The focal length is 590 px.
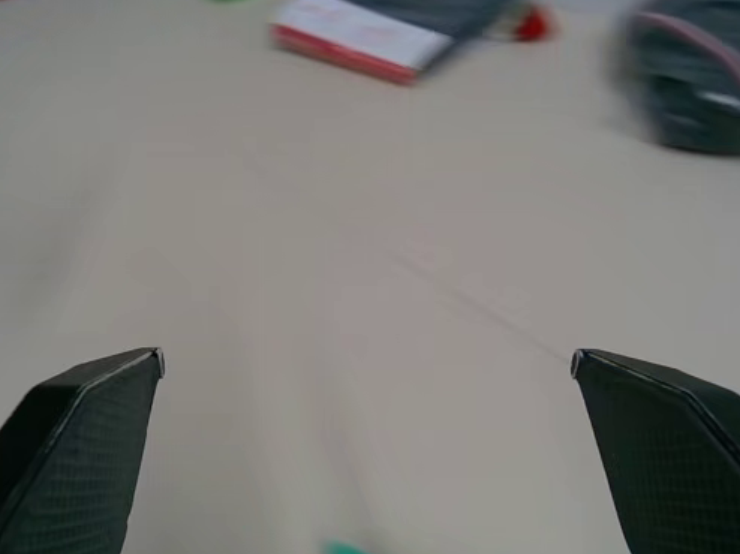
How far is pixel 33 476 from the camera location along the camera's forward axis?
0.192 ft

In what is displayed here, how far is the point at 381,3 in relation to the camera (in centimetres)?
56.9

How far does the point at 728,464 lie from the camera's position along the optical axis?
0.213 feet

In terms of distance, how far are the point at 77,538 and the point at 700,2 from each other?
0.500m

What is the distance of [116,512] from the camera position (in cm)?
7.9

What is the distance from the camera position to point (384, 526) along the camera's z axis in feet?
0.660

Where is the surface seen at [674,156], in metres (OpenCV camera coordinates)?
(0.204, -0.080, 0.403)

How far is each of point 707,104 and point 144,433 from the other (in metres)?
0.415

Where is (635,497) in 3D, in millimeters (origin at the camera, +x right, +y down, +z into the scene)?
(38, 32, 83)

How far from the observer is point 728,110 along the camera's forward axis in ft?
1.268

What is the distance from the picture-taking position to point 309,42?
21.11 inches

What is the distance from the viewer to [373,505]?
0.208 meters

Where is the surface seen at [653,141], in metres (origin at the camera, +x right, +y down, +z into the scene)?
(0.197, -0.094, 0.418)

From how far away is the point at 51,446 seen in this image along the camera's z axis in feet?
0.204
